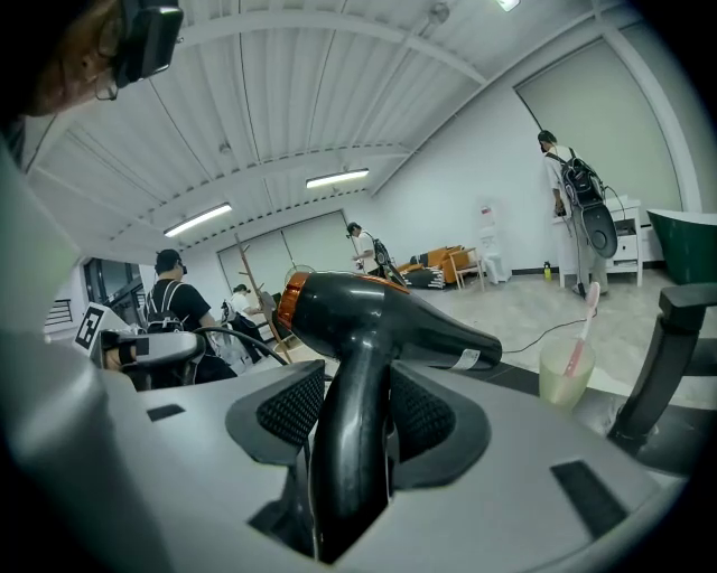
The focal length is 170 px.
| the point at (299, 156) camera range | 2.15 m |
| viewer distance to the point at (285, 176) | 2.53 m |
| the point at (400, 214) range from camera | 3.99 m |
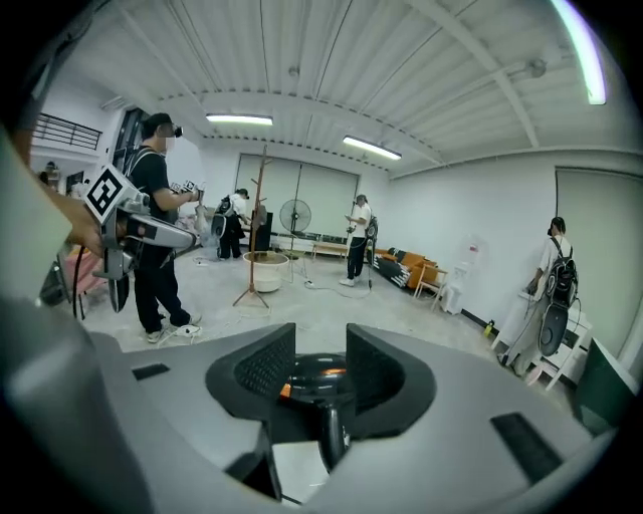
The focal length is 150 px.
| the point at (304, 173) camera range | 3.94 m |
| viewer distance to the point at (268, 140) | 3.30 m |
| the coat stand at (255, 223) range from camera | 1.49 m |
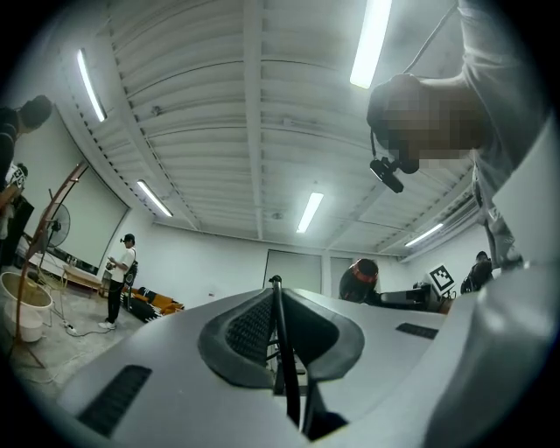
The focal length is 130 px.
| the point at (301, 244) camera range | 3.60 m |
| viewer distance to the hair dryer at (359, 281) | 0.25 m |
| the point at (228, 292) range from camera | 2.94 m |
